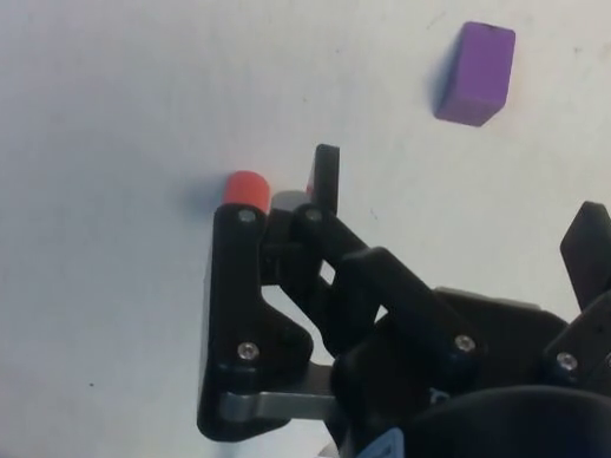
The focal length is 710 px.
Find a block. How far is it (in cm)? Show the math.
Location: (475, 93)
Endpoints: (465, 124), (496, 27)
Span in pixels = √((496 − 465)² + (124 − 27)²) = 102 px
Physical span ≈ 5.5 cm
Distance from the camera = focal length × physical span / span in pixels = 710 × 5.5 / 102 = 38.3 cm
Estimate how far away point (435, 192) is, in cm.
46.1
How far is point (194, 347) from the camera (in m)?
0.55
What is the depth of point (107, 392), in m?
0.58
